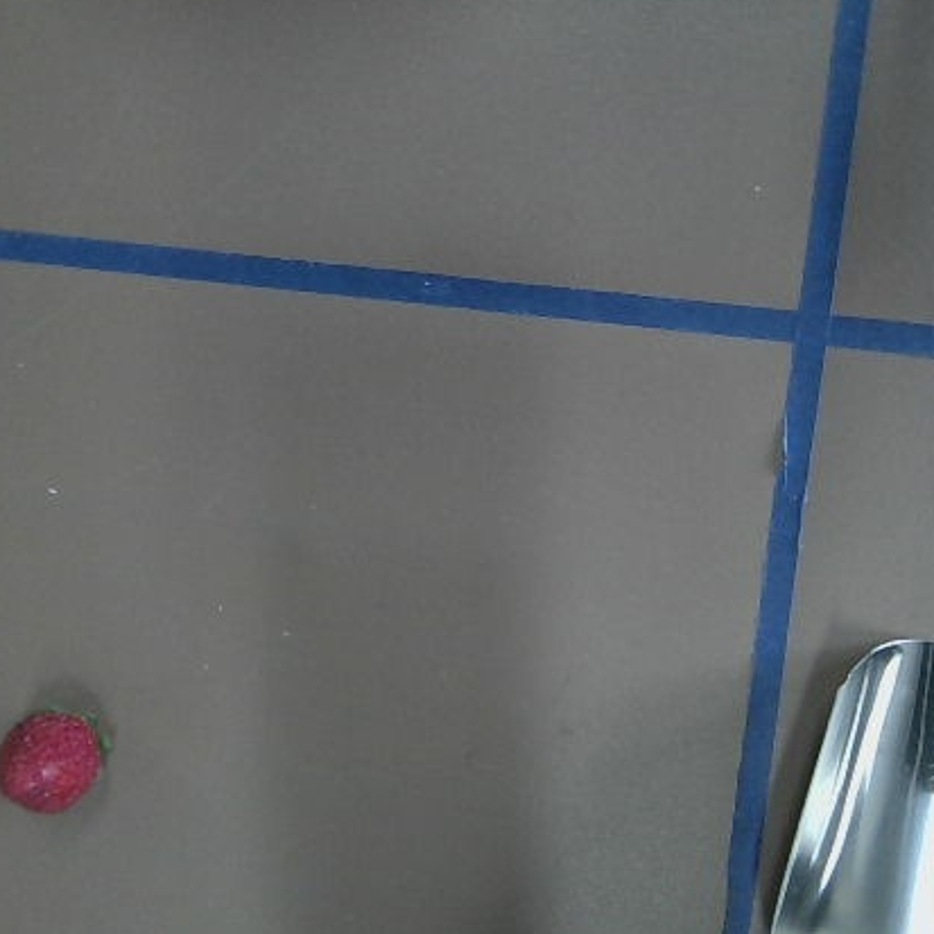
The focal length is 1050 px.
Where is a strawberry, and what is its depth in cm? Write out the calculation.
Location: (50, 751)
Opposite edges: (38, 809), (62, 713)
Size in the image = sqrt((62 - 38)**2 + (809 - 713)**2) = 99 px
Real size ~ 3.0 cm
Depth = focal length * real size / size in the image = 1050 * 3.0 / 99 = 31.8 cm
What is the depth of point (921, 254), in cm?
32.5
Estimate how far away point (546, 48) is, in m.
0.328
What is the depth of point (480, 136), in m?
0.331
